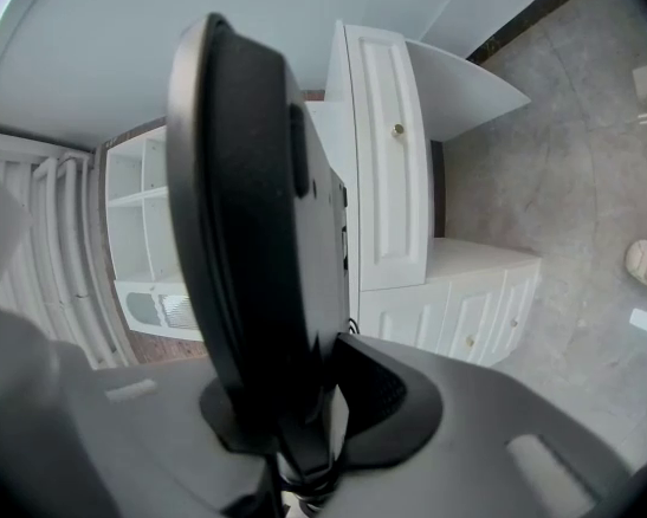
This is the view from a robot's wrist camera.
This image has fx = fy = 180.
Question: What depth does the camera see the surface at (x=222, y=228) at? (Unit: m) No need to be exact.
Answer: Around 0.04 m.

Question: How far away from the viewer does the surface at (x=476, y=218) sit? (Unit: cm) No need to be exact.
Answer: Roughly 71 cm.

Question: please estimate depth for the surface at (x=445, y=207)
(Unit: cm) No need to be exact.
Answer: Estimated at 91 cm.

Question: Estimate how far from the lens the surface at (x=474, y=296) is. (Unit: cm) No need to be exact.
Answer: The depth is 37 cm.

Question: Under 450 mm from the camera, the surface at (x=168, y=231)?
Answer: no

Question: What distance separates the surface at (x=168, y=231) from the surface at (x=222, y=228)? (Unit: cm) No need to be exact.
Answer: Roughly 103 cm.

